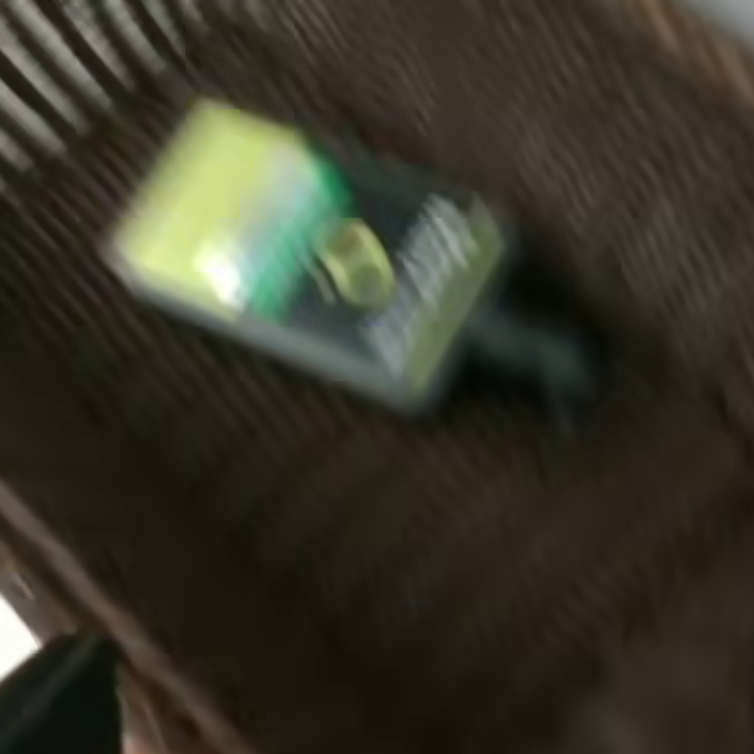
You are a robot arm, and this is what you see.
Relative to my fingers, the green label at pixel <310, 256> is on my left.
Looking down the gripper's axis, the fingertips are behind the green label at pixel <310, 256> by 19.6 cm.
